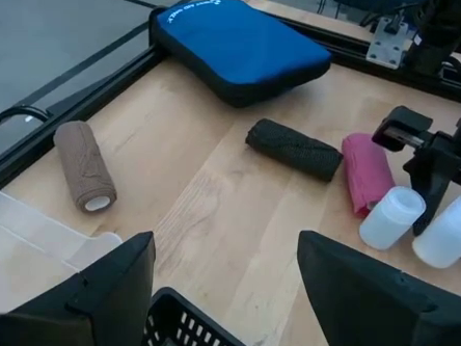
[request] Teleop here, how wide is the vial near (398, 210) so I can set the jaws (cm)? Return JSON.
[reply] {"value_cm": 3.4}
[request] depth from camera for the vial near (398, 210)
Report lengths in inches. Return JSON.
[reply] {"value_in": 11.2}
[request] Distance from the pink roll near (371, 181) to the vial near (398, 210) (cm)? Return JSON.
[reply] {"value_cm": 6.0}
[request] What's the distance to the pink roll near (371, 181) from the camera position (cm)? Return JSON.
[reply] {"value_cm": 34.0}
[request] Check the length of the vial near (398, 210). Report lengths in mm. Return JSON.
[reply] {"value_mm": 65}
